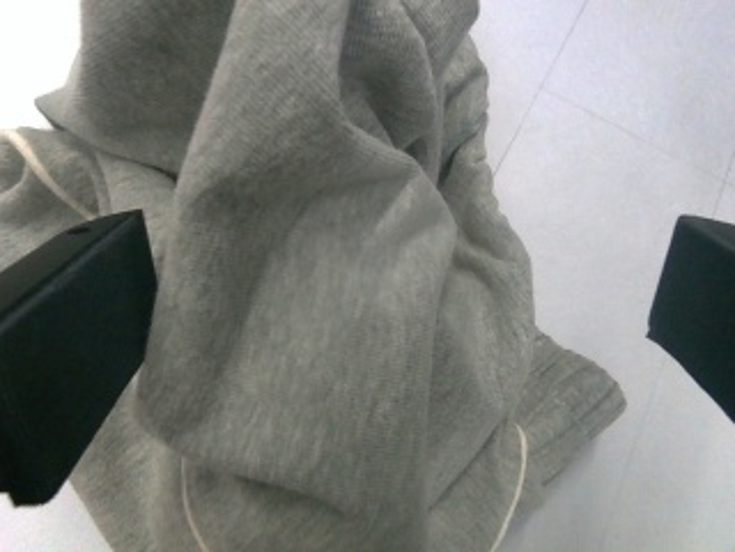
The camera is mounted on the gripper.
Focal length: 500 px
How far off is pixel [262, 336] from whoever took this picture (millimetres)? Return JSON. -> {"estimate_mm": 94}
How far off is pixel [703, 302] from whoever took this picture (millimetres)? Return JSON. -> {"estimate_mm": 80}
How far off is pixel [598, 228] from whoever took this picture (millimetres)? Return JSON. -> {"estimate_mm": 208}
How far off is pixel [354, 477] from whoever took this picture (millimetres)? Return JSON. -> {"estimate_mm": 87}
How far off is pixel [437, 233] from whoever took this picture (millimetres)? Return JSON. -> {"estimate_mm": 114}
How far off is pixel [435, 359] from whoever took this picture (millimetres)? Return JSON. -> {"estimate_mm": 115}
